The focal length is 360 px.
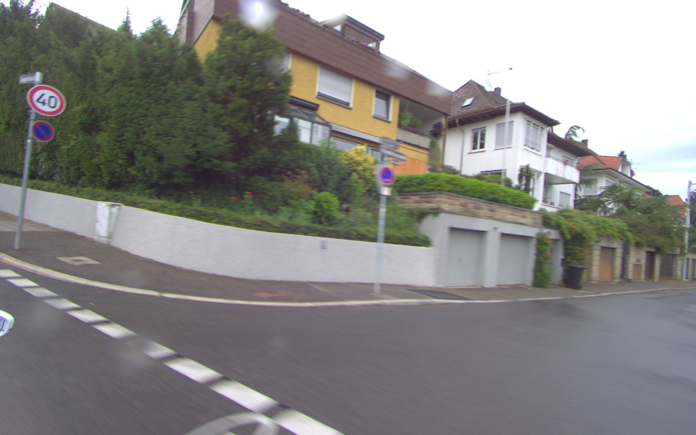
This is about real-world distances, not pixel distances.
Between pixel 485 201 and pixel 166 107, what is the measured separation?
10.7 m

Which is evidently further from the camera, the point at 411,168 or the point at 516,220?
the point at 411,168

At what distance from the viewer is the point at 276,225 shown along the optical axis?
29.0 feet

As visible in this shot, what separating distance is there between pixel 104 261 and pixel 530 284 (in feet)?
50.9

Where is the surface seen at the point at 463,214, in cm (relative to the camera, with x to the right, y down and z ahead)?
(398, -45, 1250)

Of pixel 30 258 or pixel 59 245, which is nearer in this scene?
pixel 30 258

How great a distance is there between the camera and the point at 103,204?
29.6 ft

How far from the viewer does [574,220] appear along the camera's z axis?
17.3m

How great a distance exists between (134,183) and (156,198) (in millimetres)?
853

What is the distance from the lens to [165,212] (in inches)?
341

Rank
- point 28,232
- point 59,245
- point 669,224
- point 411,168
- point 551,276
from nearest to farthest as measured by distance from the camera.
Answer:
1. point 59,245
2. point 28,232
3. point 551,276
4. point 411,168
5. point 669,224

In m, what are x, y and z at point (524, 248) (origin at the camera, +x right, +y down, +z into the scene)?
(7.67, 0.90, 15.70)

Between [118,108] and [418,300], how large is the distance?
8.86 meters

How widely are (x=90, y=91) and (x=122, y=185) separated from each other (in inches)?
104

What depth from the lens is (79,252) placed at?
7.77 meters

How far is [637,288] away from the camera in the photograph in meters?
20.2

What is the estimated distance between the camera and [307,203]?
1011 cm

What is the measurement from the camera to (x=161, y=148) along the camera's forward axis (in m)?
8.68

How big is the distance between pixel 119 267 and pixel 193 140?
3110 millimetres

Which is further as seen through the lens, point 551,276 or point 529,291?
point 551,276

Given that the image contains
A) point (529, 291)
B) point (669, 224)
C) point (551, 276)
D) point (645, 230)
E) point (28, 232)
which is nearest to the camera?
point (28, 232)

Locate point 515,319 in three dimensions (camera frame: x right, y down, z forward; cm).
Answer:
(372, 198, 800)

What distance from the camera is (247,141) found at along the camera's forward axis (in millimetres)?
9111
